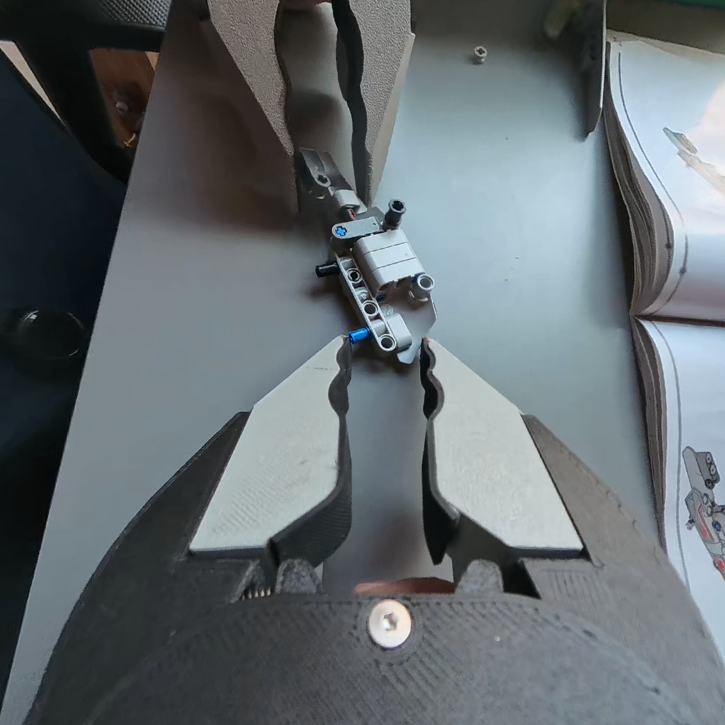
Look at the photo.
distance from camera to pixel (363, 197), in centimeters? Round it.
The depth is 17 cm.

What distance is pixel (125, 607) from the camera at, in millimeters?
56 mm or so.

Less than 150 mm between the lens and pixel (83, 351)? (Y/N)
N

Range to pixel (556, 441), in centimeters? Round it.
Around 8 cm.

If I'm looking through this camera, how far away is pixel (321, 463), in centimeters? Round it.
8 cm or so.

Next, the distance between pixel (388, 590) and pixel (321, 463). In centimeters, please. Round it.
Roughly 8 cm.

